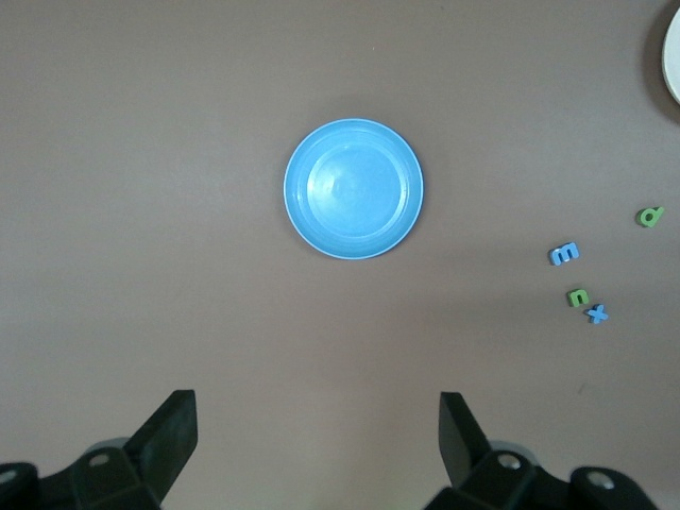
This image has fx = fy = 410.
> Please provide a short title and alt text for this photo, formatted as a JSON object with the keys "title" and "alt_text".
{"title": "Blue Plate and Small Letters", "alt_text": "A round blue plate viewed from above, with small blue and green letter-shaped pieces to its right and black gripper parts along the bottom edge."}
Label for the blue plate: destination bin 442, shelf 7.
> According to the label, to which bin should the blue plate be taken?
Bin 442
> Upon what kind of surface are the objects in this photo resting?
A plain, greyish-beige flat surface
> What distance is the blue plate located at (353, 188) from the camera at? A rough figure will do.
about 61 cm
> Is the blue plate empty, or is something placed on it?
It is empty
